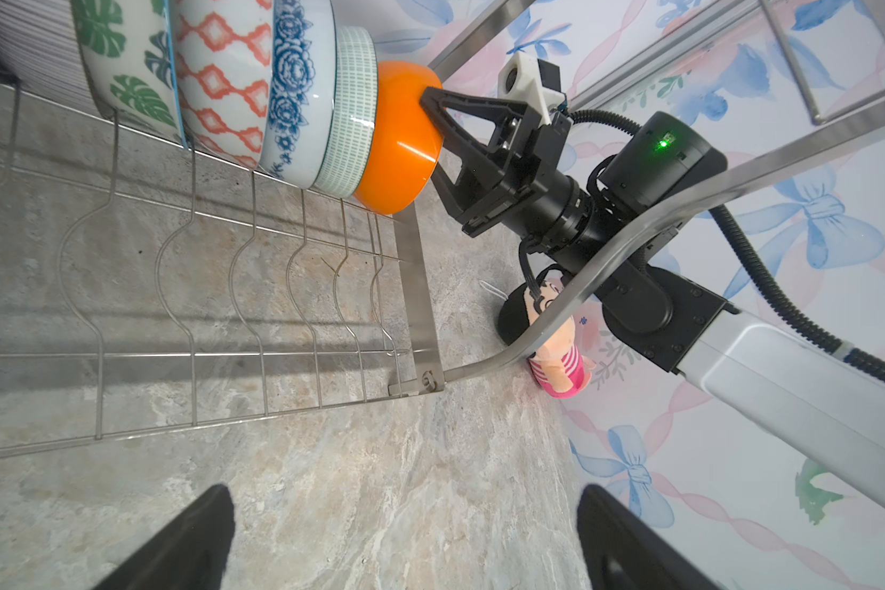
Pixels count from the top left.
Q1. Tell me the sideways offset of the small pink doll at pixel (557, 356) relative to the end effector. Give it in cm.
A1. I'd say 20.7 centimetres to the right.

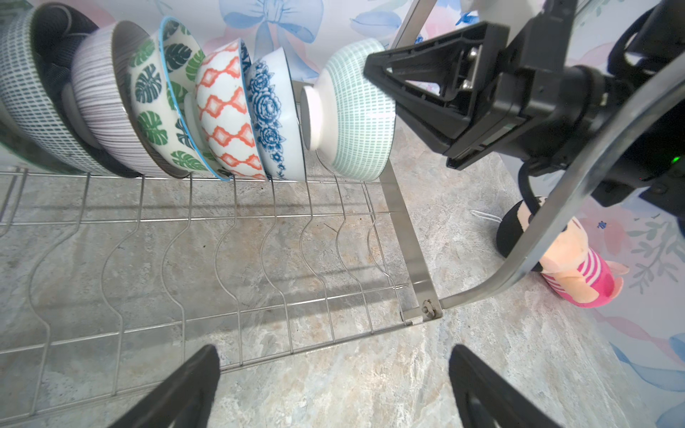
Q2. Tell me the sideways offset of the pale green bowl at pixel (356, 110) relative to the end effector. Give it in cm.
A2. I'd say 1.7 centimetres to the right.

